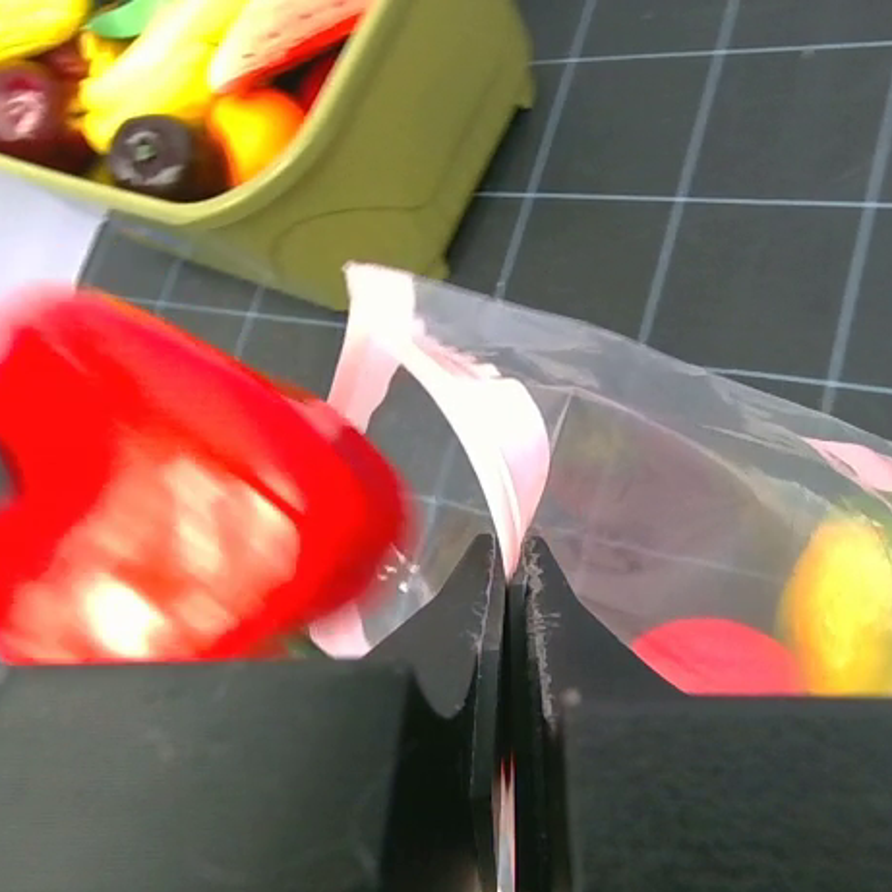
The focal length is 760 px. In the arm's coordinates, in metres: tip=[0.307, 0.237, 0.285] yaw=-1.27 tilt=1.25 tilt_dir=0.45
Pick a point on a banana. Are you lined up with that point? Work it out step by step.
Banana: pixel (157, 78)
Where the gripper would land, going straight down: (728, 662)
Offset right in the image: about -0.274 m
Offset up in the image: about 0.327 m
Image right, in the arm's axes = (cos(yaw), sin(yaw)) = (cos(-1.27), sin(-1.27)) = (0.296, -0.955)
Image up, in the arm's axes = (-sin(yaw), cos(yaw)) = (0.955, 0.296)
Move = offset right * image right + offset up * image up = -0.274 * (0.296, -0.955) + 0.327 * (0.955, 0.296) = (0.231, 0.358) m
Target = tip + move = (0.307, 0.237) + (0.231, 0.358) = (0.538, 0.595) m
Distance to move = sqrt(0.231^2 + 0.358^2) = 0.426 m
Lined up (within 0.02 m)? 0.426 >= 0.02, so no
